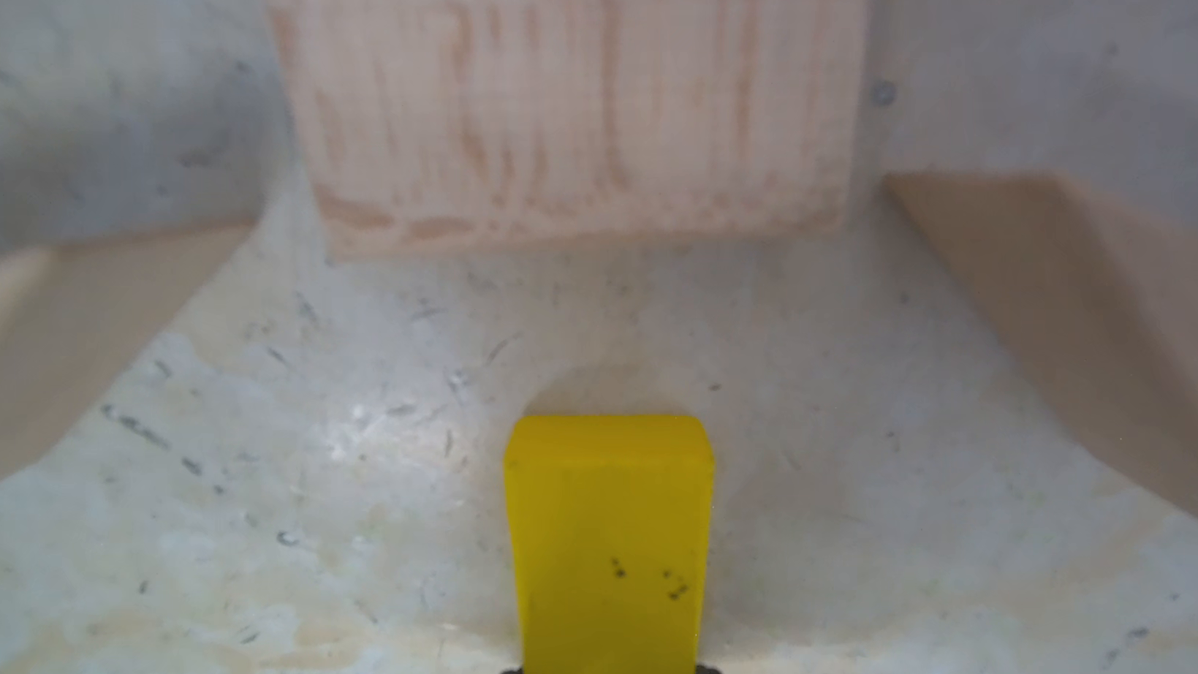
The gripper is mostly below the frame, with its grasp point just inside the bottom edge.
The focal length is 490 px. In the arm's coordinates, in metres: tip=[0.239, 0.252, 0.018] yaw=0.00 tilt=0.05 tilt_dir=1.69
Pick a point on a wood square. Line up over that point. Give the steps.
Wood square: at (568, 87)
Going straight down, the gripper lands at: (618, 666)
Gap right in the picture ≈ -0.005 m
Gap up in the picture ≈ 0.090 m
Picture right, in the arm's axes = (cos(yaw), sin(yaw)) = (cos(0.00), sin(0.00)) = (1.000, 0.000)
Picture up, in the arm's axes = (-sin(yaw), cos(yaw)) = (0.000, 1.000)
Move = gap right * picture right + gap up * picture up = -0.005 * (1.000, 0.000) + 0.090 * (0.000, 1.000) = (-0.005, 0.090) m
Target = tip + move = (0.239, 0.252) + (-0.005, 0.090) = (0.234, 0.342) m
Distance to move = sqrt((-0.005)^2 + 0.090^2) = 0.090 m
Already lined up (within 0.02 m)? 0.090 >= 0.02, so no
